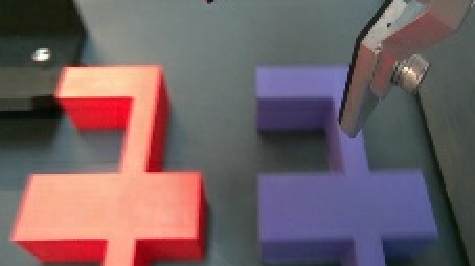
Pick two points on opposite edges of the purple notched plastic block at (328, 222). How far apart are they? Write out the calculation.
Actual size: about 9.9 cm
Edge pixels: (260, 224), (433, 221)
Apparent size = sqrt((433 - 260)^2 + (224 - 221)^2) = 173 px
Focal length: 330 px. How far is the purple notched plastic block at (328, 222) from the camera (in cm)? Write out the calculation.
Depth = focal length * actual size / apparent size = 330 * 9.9 / 173 = 18.9 cm
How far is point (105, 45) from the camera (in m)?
0.279
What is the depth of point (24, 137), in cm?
23.7
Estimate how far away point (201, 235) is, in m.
0.194
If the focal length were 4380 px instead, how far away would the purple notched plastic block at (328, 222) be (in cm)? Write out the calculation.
Depth = focal length * actual size / apparent size = 4380 * 9.9 / 173 = 250.6 cm
